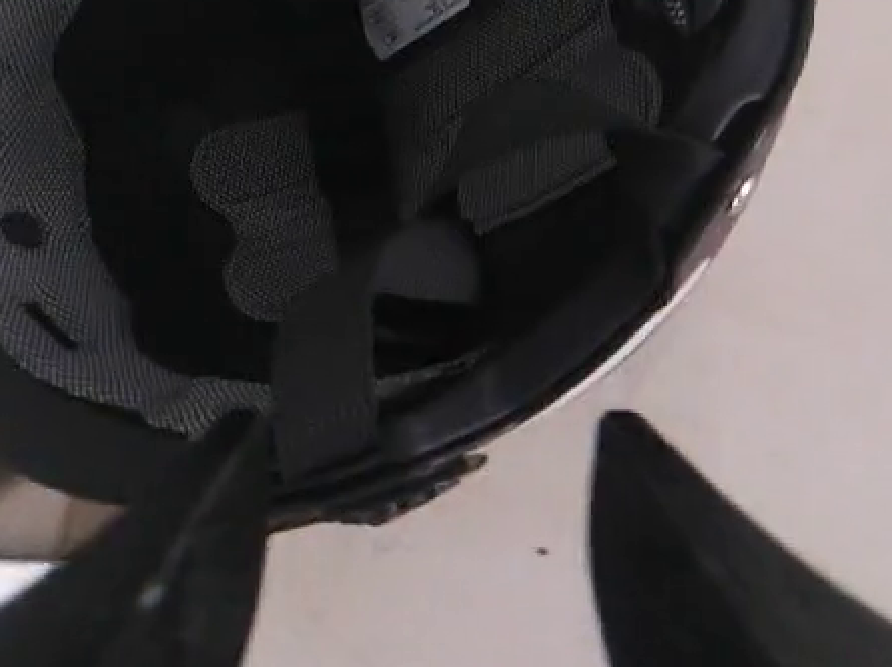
The range from the camera to the helmet at [345, 117] is 0.349 m.
Measured sideways from the fingers, the position of the helmet at [345, 117] is 0.031 m left.
